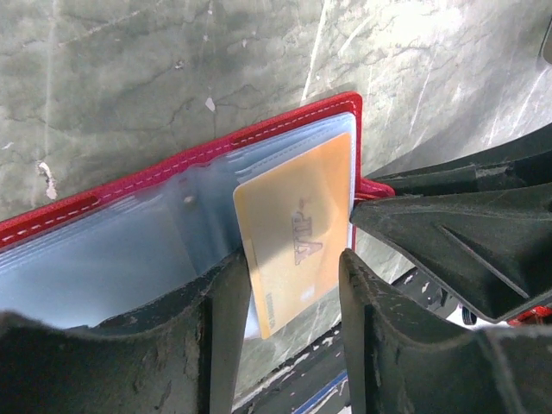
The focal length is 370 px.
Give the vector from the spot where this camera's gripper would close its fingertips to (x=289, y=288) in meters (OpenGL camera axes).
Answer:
(-0.001, -0.017, -0.014)

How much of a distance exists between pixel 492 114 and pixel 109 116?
231 millimetres

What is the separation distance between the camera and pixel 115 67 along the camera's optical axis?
97 millimetres

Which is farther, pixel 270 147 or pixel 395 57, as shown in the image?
pixel 395 57

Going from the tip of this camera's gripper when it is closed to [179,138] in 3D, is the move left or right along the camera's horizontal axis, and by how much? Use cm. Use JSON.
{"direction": "left", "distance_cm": 3.7}

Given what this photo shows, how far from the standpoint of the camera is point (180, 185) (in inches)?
4.66

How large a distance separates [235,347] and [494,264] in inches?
4.39

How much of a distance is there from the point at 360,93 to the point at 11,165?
0.12 m

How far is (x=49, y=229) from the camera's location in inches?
4.10

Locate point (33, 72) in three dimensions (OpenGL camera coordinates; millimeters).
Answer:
(-54, 30, -89)

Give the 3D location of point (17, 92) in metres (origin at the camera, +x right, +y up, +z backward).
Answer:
(-0.058, 0.026, -0.089)

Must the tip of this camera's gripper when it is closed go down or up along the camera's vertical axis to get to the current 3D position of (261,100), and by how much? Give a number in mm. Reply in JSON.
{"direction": "up", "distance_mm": 54}

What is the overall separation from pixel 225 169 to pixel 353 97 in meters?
0.06

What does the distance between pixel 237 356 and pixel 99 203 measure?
61 mm

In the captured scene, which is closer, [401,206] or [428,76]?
[401,206]

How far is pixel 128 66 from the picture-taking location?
9.9cm

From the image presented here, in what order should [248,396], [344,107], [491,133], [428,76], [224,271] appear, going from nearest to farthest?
[224,271], [344,107], [428,76], [248,396], [491,133]

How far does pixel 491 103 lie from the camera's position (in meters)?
0.23

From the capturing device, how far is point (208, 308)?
88 mm

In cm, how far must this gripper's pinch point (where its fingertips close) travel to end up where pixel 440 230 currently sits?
6.3

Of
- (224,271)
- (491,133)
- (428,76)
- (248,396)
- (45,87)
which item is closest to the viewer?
(45,87)

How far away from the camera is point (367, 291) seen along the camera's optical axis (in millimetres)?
95

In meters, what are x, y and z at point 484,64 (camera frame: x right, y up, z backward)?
(0.118, 0.081, -0.200)

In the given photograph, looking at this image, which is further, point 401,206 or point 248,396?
point 248,396

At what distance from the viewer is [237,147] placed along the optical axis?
12.6 cm

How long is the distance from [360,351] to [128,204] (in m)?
0.08

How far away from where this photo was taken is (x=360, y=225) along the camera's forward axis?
0.565 feet
